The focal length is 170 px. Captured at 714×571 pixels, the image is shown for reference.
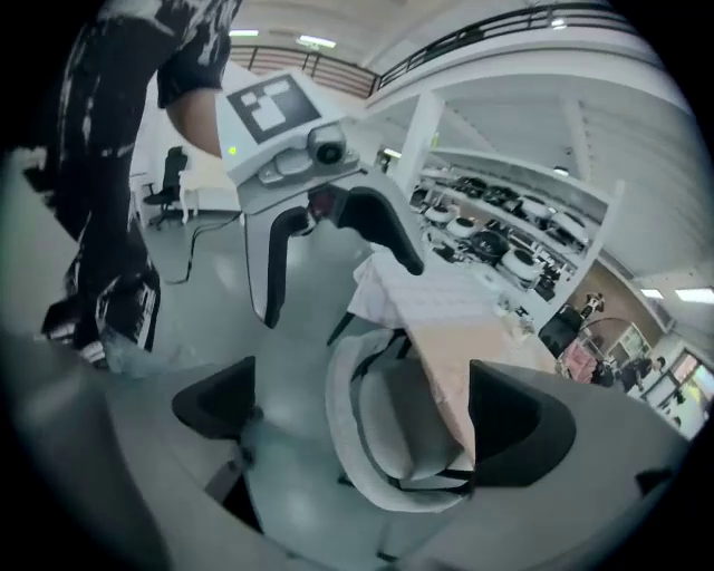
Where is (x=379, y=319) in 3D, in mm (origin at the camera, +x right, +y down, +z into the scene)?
(100, 158, 700)

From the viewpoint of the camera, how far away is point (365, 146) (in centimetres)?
450.3

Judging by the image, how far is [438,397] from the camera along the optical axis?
0.950 feet

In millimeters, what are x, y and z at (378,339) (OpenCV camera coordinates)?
(71, 180, 511)

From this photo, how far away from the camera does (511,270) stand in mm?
966

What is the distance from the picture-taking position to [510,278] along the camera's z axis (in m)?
1.00

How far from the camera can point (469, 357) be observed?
36.6 cm

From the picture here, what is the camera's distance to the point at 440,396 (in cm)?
28.7

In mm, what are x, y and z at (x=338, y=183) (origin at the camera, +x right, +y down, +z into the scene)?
(-16, -92, 143)

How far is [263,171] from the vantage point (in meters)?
0.12

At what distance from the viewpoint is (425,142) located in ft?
5.60

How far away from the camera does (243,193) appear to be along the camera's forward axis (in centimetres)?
12.3
